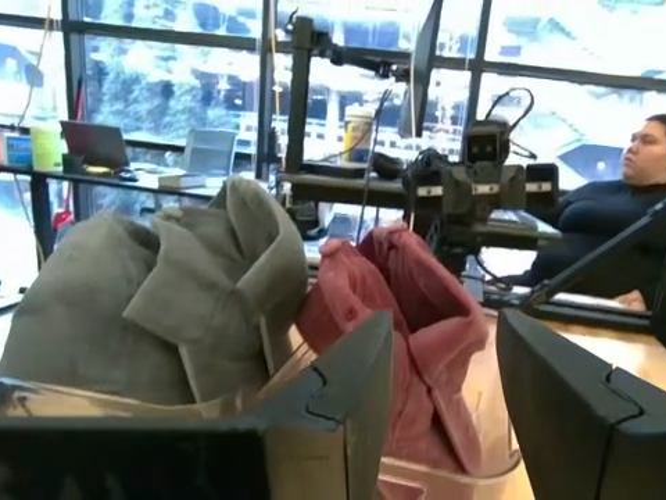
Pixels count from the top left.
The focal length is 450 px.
Input: Estimate the distance from the fingertips to the top bin located at (36, 399). Roughly is fine.
Output: about 270 mm
